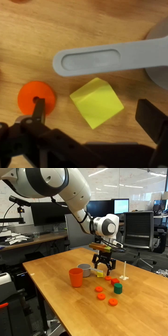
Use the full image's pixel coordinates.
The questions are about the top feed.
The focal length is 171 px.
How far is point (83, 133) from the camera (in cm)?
17.8
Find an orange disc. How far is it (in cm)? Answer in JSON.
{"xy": [27, 96], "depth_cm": 16.2}
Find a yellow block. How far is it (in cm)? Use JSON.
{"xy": [100, 104], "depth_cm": 14.8}
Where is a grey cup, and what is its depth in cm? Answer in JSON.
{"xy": [164, 79], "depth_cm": 14.8}
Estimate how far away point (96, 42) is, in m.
0.174
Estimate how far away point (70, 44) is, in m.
0.173
